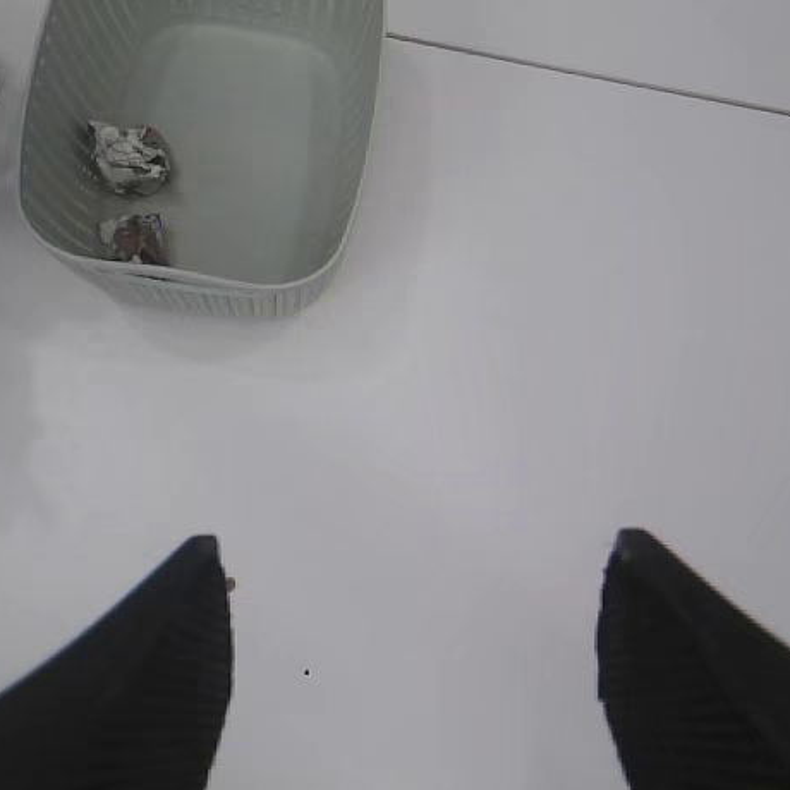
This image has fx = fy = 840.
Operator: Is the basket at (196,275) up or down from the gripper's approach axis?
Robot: To aim directly at the basket at (196,275), the end effector must shift, in its own frame, down.
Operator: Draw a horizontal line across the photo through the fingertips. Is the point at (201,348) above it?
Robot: Yes.
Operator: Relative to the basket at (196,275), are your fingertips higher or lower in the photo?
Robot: In the photo, the fingertips appear lower than the basket at (196,275).
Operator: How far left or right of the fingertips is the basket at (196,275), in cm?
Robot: 9.0 cm left to line up with the basket at (196,275).
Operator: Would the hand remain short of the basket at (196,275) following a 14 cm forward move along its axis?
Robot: yes
